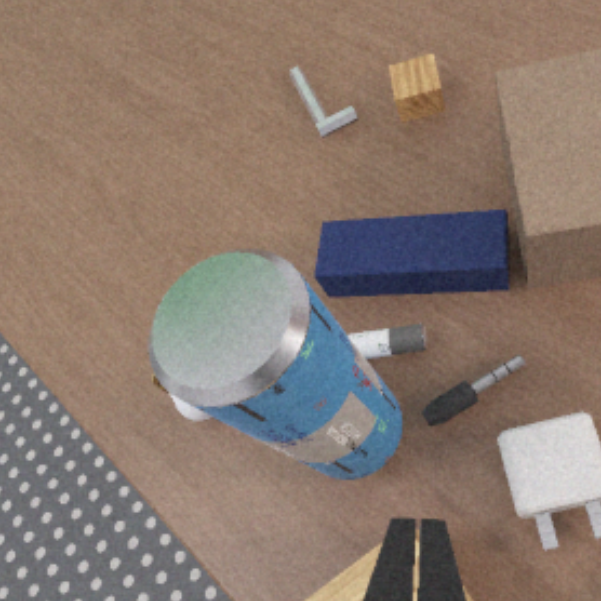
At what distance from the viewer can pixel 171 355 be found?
0.578ft

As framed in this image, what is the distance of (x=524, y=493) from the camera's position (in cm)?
21.6

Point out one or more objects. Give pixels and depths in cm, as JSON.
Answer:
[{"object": "battery", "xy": [390, 340], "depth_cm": 28.3}, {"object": "can", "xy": [273, 364], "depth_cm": 16.3}, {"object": "plug", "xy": [556, 472], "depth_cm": 21.4}]

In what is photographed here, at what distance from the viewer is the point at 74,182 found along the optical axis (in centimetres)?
45.6

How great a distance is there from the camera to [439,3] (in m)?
0.406

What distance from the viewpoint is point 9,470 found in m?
1.290
